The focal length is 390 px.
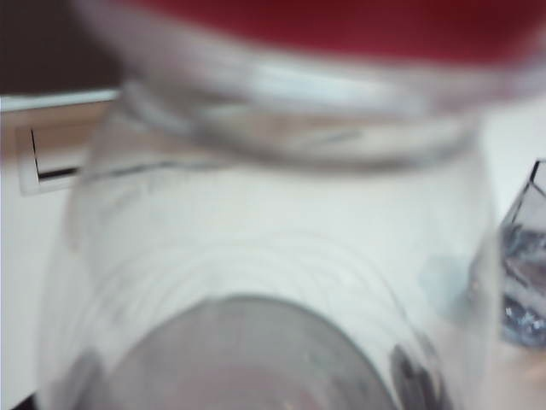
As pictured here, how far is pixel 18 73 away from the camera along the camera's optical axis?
38.7 cm

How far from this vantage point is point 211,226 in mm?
314

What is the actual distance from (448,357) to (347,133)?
276 mm

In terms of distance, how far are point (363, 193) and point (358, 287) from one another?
4.51 inches

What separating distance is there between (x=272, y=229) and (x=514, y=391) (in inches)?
7.63

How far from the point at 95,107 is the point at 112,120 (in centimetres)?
4.5

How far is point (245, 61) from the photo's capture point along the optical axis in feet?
1.60

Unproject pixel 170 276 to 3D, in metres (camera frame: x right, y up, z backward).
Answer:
(-0.076, -0.049, -0.269)

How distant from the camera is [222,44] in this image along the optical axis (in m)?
0.47

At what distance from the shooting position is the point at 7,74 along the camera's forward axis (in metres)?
0.38

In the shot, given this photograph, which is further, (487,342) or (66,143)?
(66,143)

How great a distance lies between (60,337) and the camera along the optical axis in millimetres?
224

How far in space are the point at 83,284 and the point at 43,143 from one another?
189mm

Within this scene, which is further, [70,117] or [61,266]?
[70,117]

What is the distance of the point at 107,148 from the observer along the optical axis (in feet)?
1.22

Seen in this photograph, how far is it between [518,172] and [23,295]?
1.550 feet

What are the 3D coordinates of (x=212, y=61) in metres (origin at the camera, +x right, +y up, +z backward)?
(-0.083, 0.175, -0.473)

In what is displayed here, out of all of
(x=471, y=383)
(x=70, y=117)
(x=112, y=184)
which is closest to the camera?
(x=471, y=383)

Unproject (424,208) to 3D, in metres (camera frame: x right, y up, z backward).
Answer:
(0.133, -0.003, -0.359)

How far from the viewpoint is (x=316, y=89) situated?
51.4 cm

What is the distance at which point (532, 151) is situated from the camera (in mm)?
475

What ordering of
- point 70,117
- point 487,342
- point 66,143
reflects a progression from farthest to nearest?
1. point 70,117
2. point 66,143
3. point 487,342

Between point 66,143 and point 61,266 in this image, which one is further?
point 66,143
